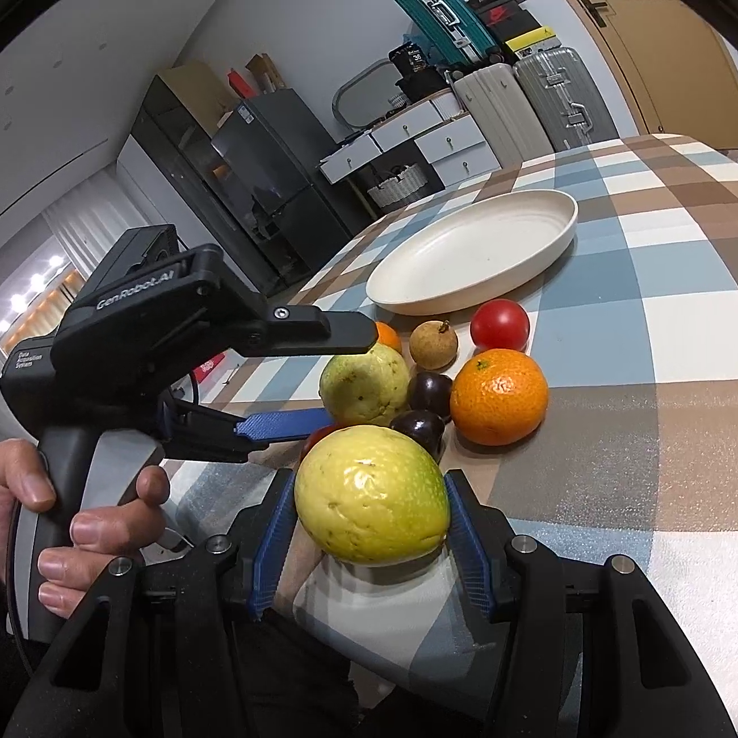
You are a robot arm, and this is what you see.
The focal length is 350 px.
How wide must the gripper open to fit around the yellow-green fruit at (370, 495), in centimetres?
Somewhere near 4.8 centimetres.

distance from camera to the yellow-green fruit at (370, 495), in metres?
The depth is 0.098 metres.

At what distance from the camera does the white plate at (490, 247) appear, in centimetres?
27.9 centimetres from the camera.

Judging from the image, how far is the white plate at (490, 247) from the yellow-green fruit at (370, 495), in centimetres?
~26.4 centimetres

